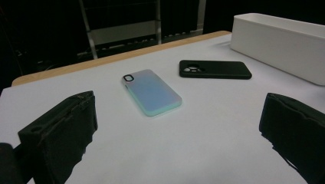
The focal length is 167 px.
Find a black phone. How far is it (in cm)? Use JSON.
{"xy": [214, 69], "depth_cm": 39.4}
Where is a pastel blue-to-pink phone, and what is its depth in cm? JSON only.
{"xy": [152, 91], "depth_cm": 32.5}
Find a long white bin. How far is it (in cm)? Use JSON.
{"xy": [280, 43], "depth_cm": 38.1}
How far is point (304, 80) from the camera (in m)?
0.365
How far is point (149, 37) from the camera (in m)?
2.247
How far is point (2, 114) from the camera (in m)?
0.291
